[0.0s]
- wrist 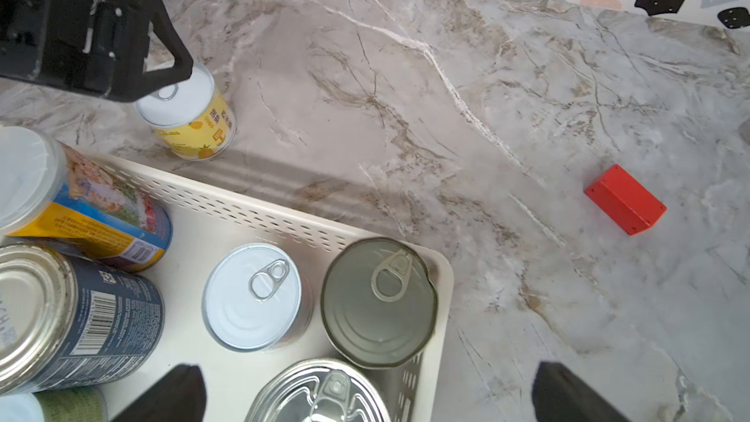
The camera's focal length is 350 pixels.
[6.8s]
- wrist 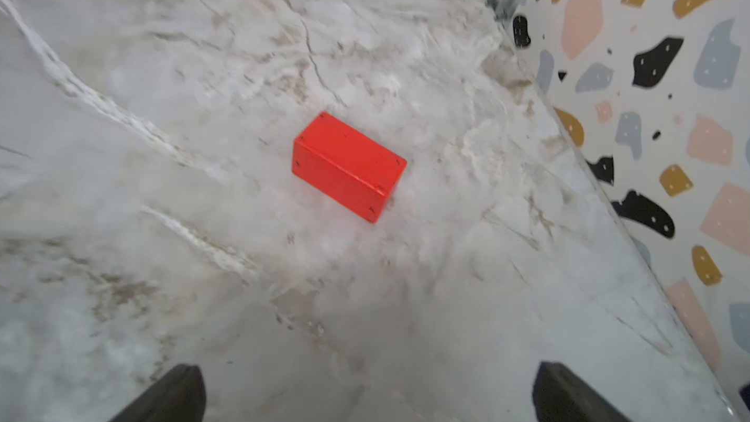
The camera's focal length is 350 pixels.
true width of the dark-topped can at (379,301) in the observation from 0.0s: 7.1 cm
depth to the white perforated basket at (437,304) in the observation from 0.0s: 22.1 cm
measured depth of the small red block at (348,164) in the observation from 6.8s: 18.8 cm
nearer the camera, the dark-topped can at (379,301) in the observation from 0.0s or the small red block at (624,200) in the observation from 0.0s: the dark-topped can
